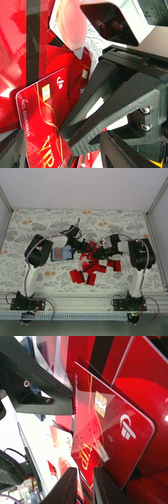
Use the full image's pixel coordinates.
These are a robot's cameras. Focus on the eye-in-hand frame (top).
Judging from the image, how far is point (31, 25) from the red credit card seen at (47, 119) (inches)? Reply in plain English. I'd say 2.7 inches.
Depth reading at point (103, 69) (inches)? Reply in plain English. It's 5.5 inches away.
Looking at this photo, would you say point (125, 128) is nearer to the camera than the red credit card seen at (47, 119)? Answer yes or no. no
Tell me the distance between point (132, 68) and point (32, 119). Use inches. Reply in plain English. About 3.4 inches apart.
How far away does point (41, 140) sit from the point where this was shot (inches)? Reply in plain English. Estimated at 4.4 inches.
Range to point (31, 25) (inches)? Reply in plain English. Looks like 3.6 inches.
